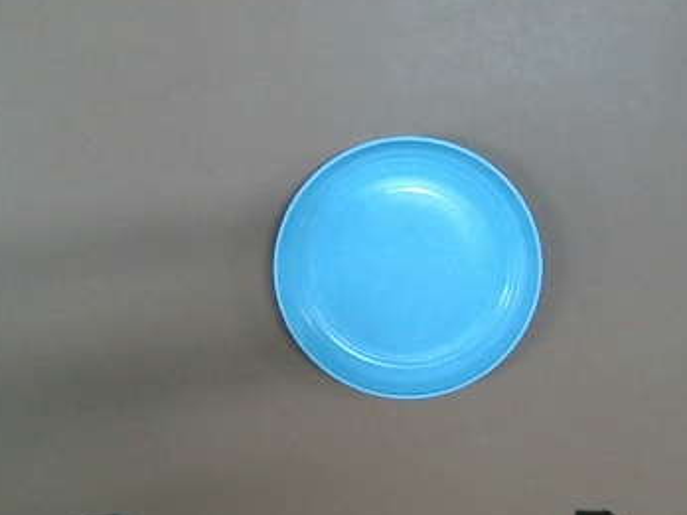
Please tell me the depth of the surface at column 354, row 397 as seen from the camera. Answer in m. Leave out the unit. -> 0.605
What's the distance to the surface at column 366, row 336 from the camera position in m? Leave out the unit. -> 0.590
Depth to the surface at column 233, row 38, please. Answer in m. Leave out the unit. -> 0.560
Depth to the surface at column 391, row 93, please. Answer in m. Leave out the unit. -> 0.559
Quick check: how far is the surface at column 354, row 397 from the surface at column 385, row 289 in m? Leave out the unit. -> 0.092
What's the straight distance from the surface at column 40, row 166 over to the surface at column 366, row 336 in m? Leave out the unit. -> 0.275
What distance separates the surface at column 385, row 289 from the camera in m? Leave out the unit. -> 0.583
